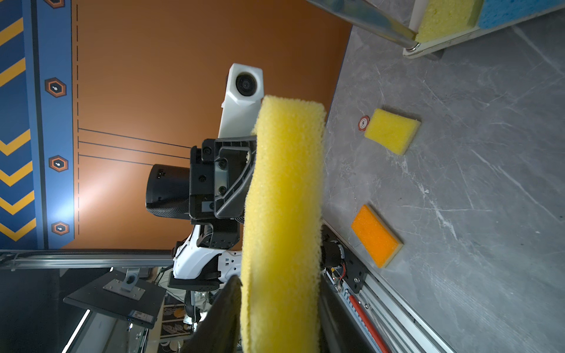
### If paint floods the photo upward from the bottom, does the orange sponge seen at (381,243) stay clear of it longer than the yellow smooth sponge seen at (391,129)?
no

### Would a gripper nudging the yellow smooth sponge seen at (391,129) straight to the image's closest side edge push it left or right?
right

